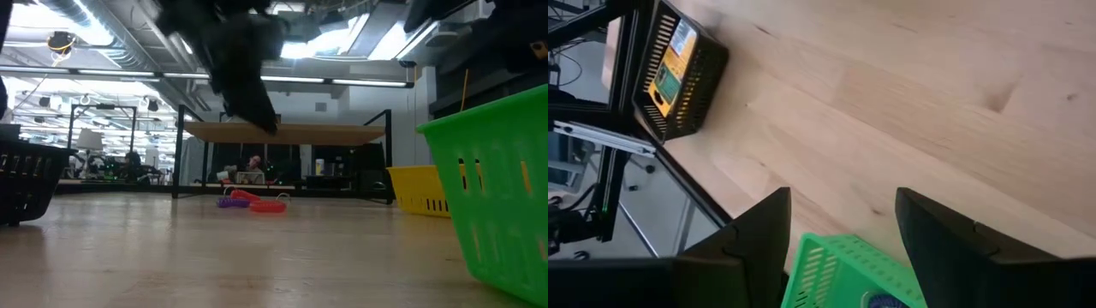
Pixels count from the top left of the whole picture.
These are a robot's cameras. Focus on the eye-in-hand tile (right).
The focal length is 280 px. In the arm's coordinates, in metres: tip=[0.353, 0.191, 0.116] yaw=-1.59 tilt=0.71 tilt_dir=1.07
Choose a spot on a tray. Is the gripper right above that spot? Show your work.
Tray: at (676, 73)
Going straight down, the gripper lands at: (938, 170)
Offset right in the picture ≈ -0.302 m
Offset up in the picture ≈ 0.106 m
Picture right, in the arm's axes = (cos(yaw), sin(yaw)) = (cos(-1.59), sin(-1.59)) = (-0.019, -1.000)
Picture up, in the arm's axes = (-sin(yaw), cos(yaw)) = (1.000, -0.019)
Move = offset right * picture right + offset up * picture up = -0.302 * (-0.019, -1.000) + 0.106 * (1.000, -0.019) = (0.112, 0.300) m
New position = tip + move = (0.353, 0.191) + (0.112, 0.300) = (0.465, 0.491) m
Length of the move = sqrt(0.112^2 + 0.300^2) = 0.320 m
Lined up (within 0.02 m)? 0.320 >= 0.02, so no
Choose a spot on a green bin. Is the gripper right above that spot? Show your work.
Green bin: at (842, 273)
Going straight down, the gripper lands at: (938, 170)
Offset right in the picture ≈ -0.083 m
Offset up in the picture ≈ -0.104 m
Picture right, in the arm's axes = (cos(yaw), sin(yaw)) = (cos(-1.59), sin(-1.59)) = (-0.019, -1.000)
Picture up, in the arm's axes = (-sin(yaw), cos(yaw)) = (1.000, -0.019)
Move = offset right * picture right + offset up * picture up = -0.083 * (-0.019, -1.000) + (-0.104) * (1.000, -0.019) = (-0.102, 0.085) m
New position = tip + move = (0.353, 0.191) + (-0.102, 0.085) = (0.251, 0.276) m
Length of the move = sqrt((-0.102)^2 + 0.085^2) = 0.133 m
Lined up (within 0.02 m)? 0.133 >= 0.02, so no
